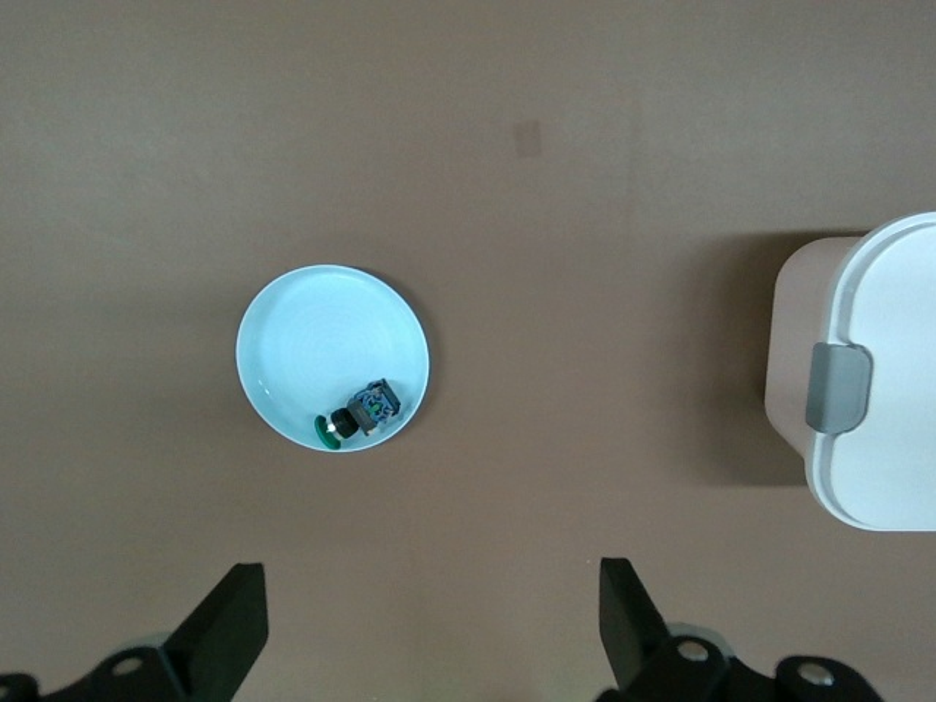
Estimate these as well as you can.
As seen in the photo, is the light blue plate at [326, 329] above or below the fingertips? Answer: above
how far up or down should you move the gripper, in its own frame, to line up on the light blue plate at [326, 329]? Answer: up: 5.5 cm
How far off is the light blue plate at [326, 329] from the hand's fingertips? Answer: 41.3 cm
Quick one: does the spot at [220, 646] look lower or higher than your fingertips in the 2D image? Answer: lower
